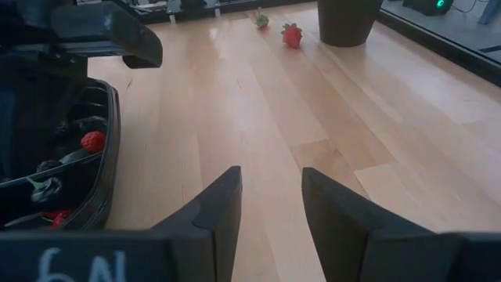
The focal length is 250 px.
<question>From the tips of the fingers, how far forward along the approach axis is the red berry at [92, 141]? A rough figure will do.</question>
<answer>16 centimetres</answer>
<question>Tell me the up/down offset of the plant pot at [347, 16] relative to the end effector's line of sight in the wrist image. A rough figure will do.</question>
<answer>Up: 10 centimetres</answer>
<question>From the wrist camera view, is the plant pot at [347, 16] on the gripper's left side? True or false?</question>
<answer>False</answer>
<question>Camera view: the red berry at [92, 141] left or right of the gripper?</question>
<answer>Left</answer>
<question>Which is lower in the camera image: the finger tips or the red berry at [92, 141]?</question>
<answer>The finger tips</answer>
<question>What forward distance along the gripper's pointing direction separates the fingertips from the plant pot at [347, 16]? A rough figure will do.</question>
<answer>34 centimetres</answer>
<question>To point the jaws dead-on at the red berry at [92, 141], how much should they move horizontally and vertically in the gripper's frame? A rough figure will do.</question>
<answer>Left: 18 centimetres / down: 4 centimetres</answer>
